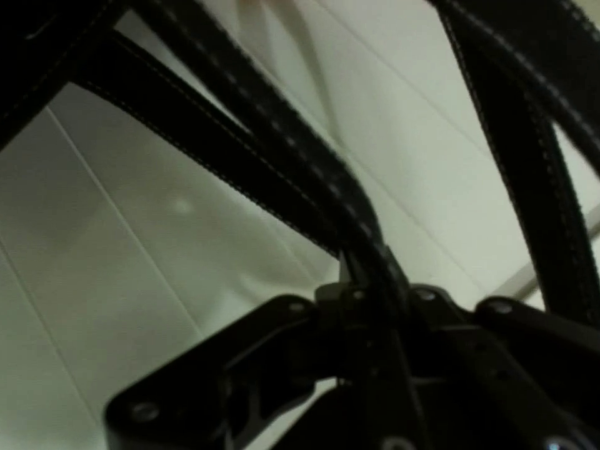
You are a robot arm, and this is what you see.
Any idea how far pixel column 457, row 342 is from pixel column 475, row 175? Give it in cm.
Just about 28.4 cm.
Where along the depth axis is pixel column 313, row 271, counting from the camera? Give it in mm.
Close to 323 mm.
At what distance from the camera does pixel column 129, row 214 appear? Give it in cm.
I'd say 33.7 cm.
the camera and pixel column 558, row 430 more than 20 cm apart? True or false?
false
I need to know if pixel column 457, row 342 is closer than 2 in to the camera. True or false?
false
